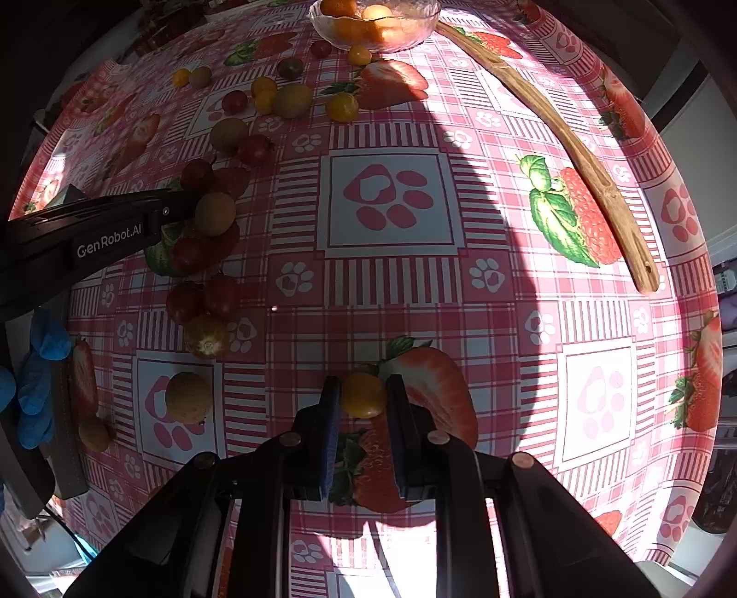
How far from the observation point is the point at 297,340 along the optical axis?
0.440 feet

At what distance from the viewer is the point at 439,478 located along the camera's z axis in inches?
2.61

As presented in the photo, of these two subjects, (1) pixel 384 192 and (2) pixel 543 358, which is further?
(1) pixel 384 192

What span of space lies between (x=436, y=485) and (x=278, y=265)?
123mm

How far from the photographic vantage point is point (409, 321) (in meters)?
0.132

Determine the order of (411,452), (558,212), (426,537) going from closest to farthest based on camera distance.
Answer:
(411,452) < (426,537) < (558,212)

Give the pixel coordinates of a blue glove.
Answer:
(37,377)

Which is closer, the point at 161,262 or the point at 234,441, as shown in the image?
the point at 234,441

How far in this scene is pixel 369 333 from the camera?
133 millimetres

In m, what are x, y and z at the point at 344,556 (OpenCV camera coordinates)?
(-0.009, 0.132, 0.112)

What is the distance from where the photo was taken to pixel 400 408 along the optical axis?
0.097 m

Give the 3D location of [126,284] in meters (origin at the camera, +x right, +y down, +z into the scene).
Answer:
(-0.165, -0.021, 0.149)

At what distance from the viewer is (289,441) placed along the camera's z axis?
7.6cm

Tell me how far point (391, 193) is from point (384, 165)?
0.021m

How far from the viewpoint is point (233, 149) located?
0.154 m

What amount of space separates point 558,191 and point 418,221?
10.4cm

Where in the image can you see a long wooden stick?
(576, 151)

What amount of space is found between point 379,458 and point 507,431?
2.56 inches

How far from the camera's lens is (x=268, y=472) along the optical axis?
0.207ft
